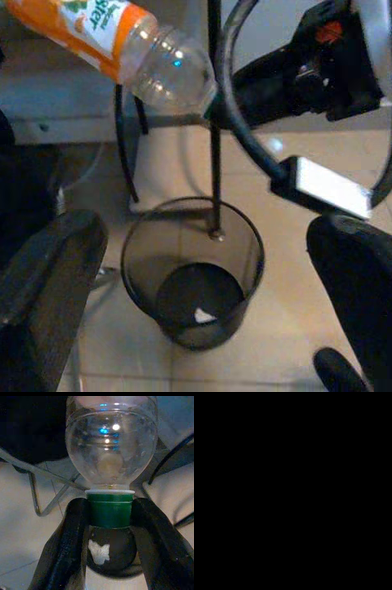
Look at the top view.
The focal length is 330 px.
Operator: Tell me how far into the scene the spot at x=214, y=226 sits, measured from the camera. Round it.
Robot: around 0.74 m
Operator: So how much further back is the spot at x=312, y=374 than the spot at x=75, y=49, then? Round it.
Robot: around 0.45 m
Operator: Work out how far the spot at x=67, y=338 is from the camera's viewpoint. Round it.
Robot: around 0.08 m
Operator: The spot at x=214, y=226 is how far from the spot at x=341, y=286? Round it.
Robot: around 0.66 m
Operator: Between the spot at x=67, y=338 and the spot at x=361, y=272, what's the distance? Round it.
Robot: around 0.07 m
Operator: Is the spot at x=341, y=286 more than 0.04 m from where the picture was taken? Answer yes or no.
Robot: yes
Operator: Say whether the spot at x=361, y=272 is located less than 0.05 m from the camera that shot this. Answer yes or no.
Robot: no
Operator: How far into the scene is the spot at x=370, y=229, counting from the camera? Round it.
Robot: around 0.08 m
